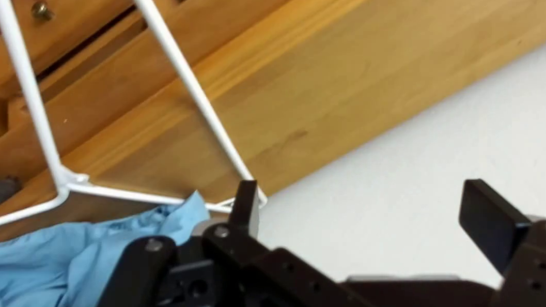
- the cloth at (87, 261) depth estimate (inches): 13.0
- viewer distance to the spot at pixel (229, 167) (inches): 15.2
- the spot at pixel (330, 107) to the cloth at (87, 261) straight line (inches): 9.8
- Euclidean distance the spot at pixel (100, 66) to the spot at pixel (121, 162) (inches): 3.1
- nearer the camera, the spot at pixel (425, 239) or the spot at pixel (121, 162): spot at pixel (121, 162)
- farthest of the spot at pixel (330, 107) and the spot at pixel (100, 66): spot at pixel (330, 107)
